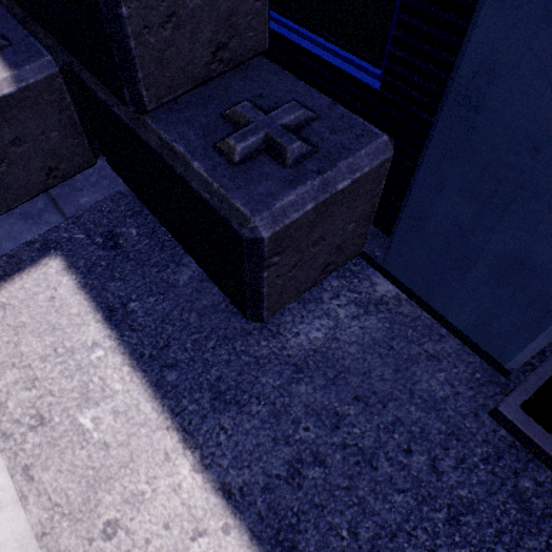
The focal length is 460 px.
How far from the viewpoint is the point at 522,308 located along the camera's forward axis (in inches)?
98.8

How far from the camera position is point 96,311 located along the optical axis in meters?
3.06

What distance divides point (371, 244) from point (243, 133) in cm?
138

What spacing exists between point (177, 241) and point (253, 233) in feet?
3.90

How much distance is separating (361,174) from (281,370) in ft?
4.18

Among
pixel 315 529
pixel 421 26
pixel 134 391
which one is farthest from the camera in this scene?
pixel 134 391

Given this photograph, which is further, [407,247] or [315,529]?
[407,247]

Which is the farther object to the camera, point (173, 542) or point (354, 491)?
point (354, 491)

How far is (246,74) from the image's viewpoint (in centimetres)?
271

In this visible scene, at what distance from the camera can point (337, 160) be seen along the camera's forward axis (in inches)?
91.2

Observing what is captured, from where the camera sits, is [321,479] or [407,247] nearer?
[321,479]

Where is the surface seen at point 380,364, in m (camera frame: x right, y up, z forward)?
(0.61, -0.54, 2.94)

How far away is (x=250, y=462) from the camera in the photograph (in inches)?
102

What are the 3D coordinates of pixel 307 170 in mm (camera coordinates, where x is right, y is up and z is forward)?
(139, 520, 2276)

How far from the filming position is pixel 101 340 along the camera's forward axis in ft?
9.66

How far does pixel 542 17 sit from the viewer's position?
66.3 inches

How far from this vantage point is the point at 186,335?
2989 mm

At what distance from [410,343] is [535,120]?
4.99 ft

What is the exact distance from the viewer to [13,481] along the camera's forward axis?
2.51 metres

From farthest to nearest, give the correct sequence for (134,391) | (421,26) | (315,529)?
(134,391) → (315,529) → (421,26)

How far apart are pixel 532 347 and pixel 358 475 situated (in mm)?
1138

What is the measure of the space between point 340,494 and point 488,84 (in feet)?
6.79

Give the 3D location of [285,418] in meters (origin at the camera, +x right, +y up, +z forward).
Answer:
(0.04, -0.83, 2.73)
